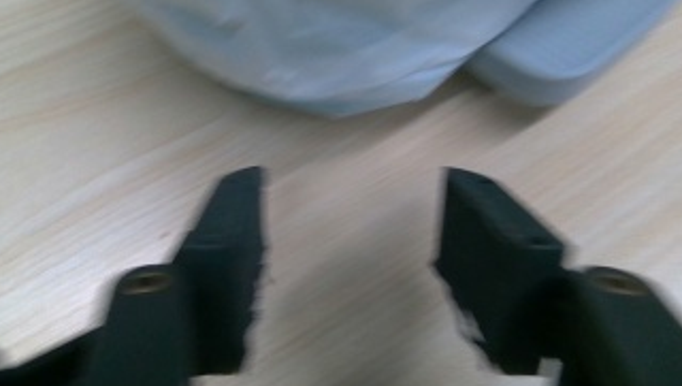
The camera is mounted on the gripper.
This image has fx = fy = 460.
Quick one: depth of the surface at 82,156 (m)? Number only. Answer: 0.140
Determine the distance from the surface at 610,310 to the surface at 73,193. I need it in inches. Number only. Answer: 5.4
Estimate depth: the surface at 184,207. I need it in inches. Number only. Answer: 5.2
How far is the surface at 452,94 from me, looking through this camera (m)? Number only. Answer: 0.151
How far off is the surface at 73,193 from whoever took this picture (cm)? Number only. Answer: 13.4
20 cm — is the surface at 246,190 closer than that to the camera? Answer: Yes.
